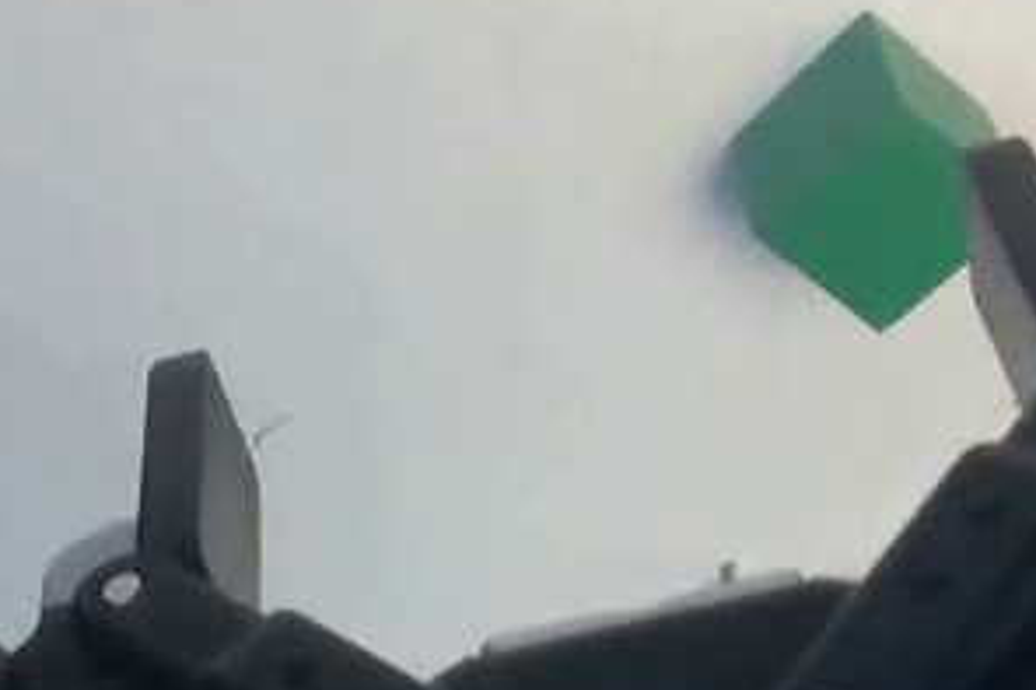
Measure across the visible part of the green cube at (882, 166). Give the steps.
Physical span ≈ 6.4 cm
Edges: (788, 261), (961, 88)
Span in the image = √((961 − 788)² + (261 − 88)²) = 245 px
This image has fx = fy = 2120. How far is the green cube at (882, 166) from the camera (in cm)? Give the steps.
Depth = focal length × physical span ÷ span in the image = 2120 × 6.4 ÷ 245 = 55.4 cm
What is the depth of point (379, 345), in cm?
63.5
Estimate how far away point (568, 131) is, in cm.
58.7
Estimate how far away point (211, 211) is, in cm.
60.7
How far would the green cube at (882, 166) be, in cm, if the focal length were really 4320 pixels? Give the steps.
Depth = focal length × physical span ÷ span in the image = 4320 × 6.4 ÷ 245 = 112.8 cm
